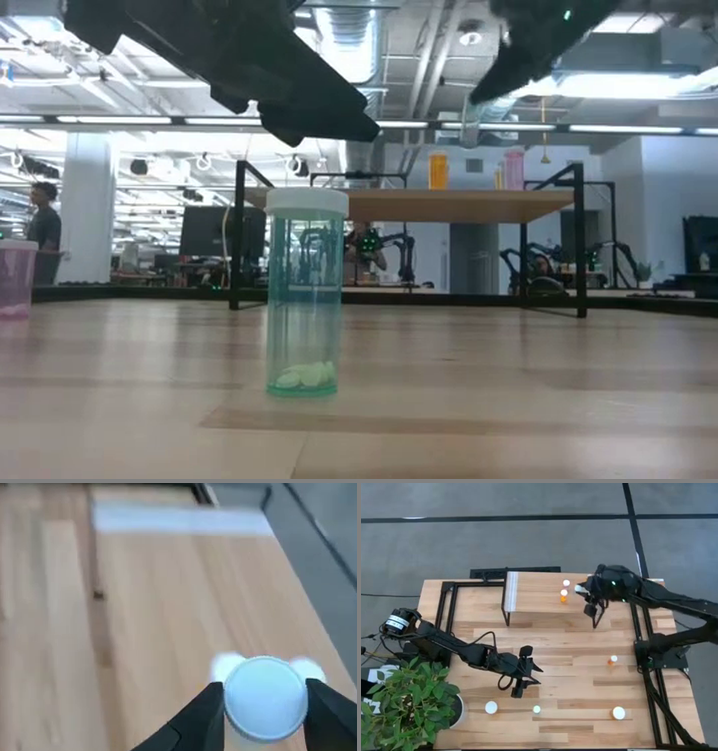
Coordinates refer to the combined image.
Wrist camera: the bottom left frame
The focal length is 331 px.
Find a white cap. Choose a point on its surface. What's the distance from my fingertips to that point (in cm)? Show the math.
Where the fingertips would meet: pixel (259, 696), depth ≈ 10.9 cm
White cap: pixel (249, 721), depth ≈ 10.0 cm
Ahead = object depth - fingertip depth = 10.0 - 10.9 = -0.9 cm
Right of the fingertips ≈ -0.4 cm
Down from the fingertips ≈ 0.6 cm
Total distance = sqrt(ahead^2 + right^2 + down^2) = sqrt((-0.9)^2 + (-0.4)^2 + 0.6^2) = 1.2 cm
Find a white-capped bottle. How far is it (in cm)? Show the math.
Pixel: (264, 699)
Opposite edges: (263, 656), (268, 740)
Size in the image = sqrt((268 - 263)^2 + (740 - 656)^2) = 84 px
Real size ≈ 2.6 cm
Depth = focal length * real size / size in the image = 331 * 2.6 / 84 = 10.2 cm
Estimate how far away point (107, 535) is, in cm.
31.0
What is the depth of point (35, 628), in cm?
39.4
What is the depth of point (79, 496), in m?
0.546
